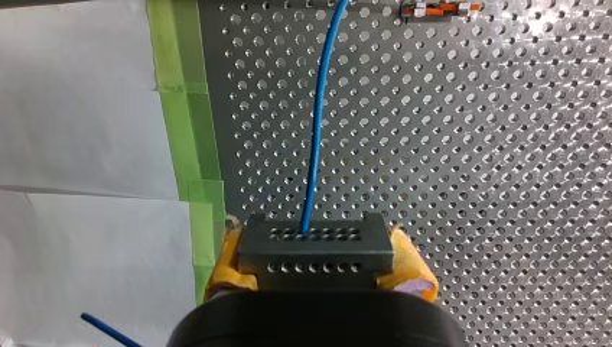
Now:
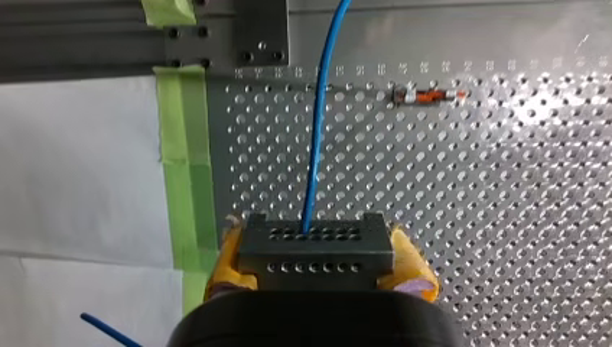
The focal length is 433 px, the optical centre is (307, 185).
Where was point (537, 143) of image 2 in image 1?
[551, 61]
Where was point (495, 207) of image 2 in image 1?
[503, 130]
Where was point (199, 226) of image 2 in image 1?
[202, 156]
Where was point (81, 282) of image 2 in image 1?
[88, 214]
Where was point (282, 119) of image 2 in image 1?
[282, 41]
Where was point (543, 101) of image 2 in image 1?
[561, 14]
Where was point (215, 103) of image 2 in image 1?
[209, 24]
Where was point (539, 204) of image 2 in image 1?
[549, 125]
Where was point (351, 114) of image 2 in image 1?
[355, 33]
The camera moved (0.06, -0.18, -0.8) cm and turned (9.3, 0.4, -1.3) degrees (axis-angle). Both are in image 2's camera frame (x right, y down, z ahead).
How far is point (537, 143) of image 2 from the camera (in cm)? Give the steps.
In image 1: (551, 61)
Lens distortion: small
Corrected for the turn = (551, 61) rotated by (-9.3, -0.4, 1.3) degrees = (541, 140)
Disparity in x = 541 - 537 = 4 px, too small to triangulate
Depth ≈ 41.9 cm
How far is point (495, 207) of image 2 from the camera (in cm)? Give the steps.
In image 1: (503, 130)
Lens distortion: small
Corrected for the turn = (503, 130) rotated by (-9.3, -0.4, 1.3) degrees = (498, 205)
Disparity in x = 498 - 495 = 3 px, too small to triangulate
Depth ≈ 43.5 cm
